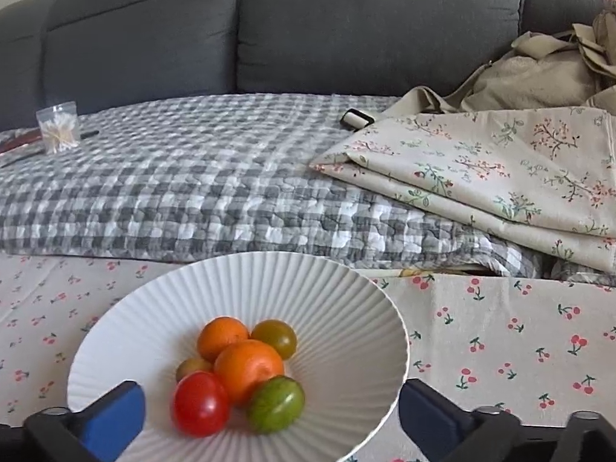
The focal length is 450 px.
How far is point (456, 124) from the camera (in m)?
0.496
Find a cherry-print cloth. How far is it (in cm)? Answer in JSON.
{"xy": [542, 349], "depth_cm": 26.9}
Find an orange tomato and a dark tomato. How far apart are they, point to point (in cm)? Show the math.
Orange tomato: at (219, 333), depth ≈ 29.1 cm
Dark tomato: at (199, 404), depth ≈ 23.6 cm
Difference across the image ≈ 3.3 cm
Depth difference = 29.1 − 23.6 = 5.5 cm
Total distance = √(difference across the image² + depth difference²) = √(3.3² + 5.5²) = 6.4 cm
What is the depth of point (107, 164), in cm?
53.6
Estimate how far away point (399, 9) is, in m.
0.685
